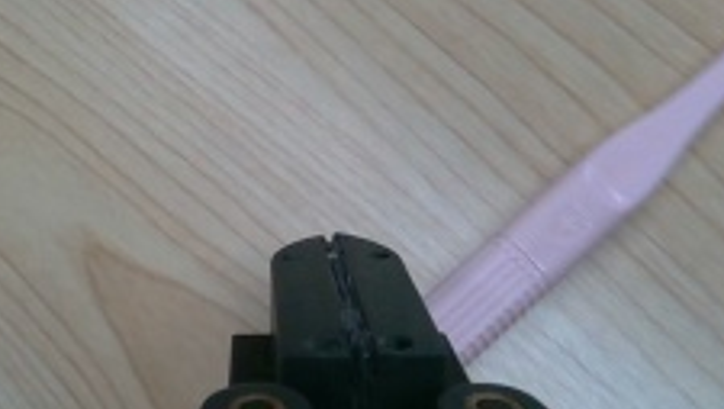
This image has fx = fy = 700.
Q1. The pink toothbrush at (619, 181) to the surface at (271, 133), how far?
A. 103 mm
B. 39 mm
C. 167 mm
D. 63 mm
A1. D

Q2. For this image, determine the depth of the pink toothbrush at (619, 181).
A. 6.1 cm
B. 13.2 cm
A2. B

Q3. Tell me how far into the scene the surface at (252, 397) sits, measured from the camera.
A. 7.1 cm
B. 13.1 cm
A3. A

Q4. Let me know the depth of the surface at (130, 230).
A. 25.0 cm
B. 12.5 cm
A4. B

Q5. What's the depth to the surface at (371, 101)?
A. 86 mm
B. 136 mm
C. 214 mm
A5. B

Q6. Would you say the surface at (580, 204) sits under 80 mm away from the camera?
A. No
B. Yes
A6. A

